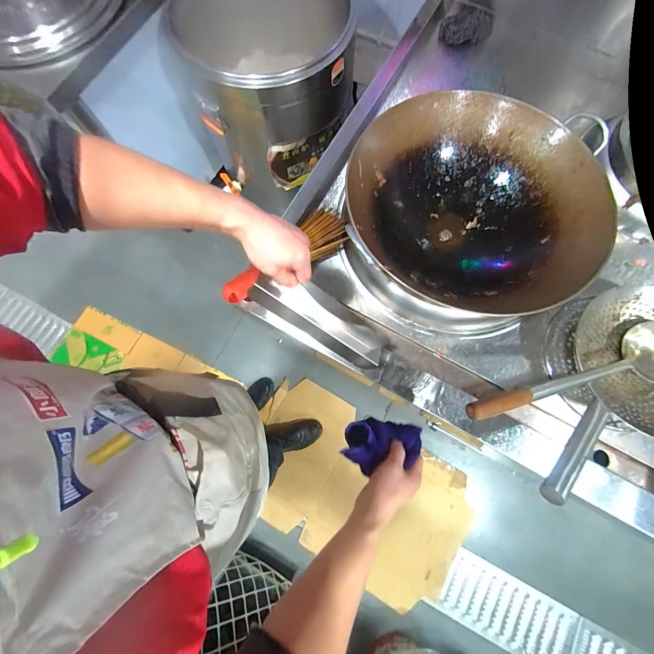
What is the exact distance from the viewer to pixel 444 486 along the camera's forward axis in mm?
1308

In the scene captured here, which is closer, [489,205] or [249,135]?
[489,205]

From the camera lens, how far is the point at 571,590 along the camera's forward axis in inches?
48.67

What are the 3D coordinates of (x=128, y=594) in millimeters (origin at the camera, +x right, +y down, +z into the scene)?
(-127, 171, 193)

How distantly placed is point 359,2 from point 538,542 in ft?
6.92

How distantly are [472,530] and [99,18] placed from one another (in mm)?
2163

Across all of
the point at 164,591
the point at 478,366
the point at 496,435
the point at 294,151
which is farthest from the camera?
the point at 294,151

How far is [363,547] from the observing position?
375mm

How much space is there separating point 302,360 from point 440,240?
2.828 ft

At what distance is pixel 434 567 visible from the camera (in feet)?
4.11

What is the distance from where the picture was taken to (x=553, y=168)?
643 mm

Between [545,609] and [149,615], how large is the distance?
5.745ft

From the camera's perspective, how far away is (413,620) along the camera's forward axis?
119.3cm

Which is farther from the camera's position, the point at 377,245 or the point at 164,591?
the point at 377,245

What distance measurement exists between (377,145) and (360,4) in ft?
2.62

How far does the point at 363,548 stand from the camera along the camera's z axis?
37.5 cm

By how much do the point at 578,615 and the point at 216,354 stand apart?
1866 millimetres

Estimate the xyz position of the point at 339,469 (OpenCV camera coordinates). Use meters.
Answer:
(0.053, 0.627, 1.335)

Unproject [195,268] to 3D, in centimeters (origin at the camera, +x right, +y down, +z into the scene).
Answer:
(-62.4, -27.6, 143.3)

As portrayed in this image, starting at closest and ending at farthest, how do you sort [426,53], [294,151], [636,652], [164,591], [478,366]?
1. [164,591]
2. [478,366]
3. [426,53]
4. [294,151]
5. [636,652]

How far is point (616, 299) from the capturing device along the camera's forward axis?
0.63 meters

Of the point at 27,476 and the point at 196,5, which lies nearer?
the point at 27,476

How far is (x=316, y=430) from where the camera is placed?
1301 millimetres
